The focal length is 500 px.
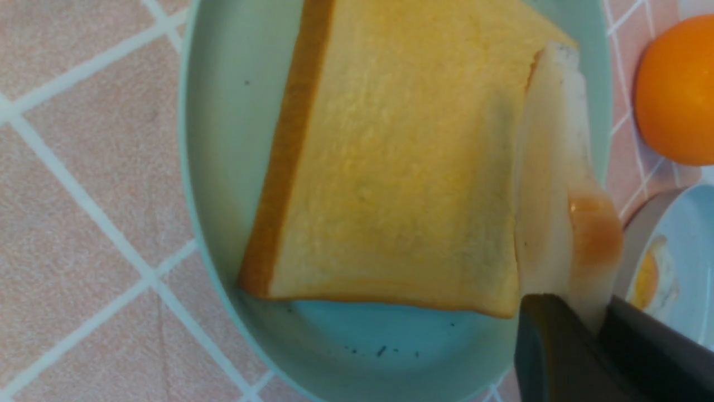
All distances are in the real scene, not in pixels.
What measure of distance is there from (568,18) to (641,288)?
0.550 feet

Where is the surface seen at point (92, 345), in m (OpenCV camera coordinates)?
(-0.069, 0.034, 0.128)

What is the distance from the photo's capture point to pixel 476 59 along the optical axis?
169 mm

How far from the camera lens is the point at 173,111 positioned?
0.439 feet

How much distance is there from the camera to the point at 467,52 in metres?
0.167

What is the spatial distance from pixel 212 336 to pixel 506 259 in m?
0.104

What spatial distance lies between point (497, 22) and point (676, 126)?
0.466 feet

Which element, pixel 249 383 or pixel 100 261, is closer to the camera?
pixel 100 261

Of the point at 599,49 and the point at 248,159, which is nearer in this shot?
the point at 248,159

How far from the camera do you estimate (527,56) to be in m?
0.180

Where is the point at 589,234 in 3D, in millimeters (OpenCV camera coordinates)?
(43, 5, 99)

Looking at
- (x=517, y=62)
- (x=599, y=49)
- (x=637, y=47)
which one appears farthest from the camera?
(x=637, y=47)

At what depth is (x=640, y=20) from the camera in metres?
0.286

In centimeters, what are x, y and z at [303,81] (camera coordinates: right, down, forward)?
(-1.8, -3.6, 14.0)

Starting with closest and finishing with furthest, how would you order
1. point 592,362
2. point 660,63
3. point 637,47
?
point 592,362 → point 660,63 → point 637,47

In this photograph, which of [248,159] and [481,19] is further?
[481,19]

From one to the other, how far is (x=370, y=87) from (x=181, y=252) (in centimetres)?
7.0

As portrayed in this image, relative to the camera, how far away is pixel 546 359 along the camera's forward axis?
8.5 centimetres

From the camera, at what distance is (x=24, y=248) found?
0.383ft

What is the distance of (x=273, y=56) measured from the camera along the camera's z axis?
14.6 cm

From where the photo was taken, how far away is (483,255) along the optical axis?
17.8cm

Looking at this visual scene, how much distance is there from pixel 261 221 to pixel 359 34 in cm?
5.9

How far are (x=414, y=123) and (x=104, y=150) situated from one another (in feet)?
0.283
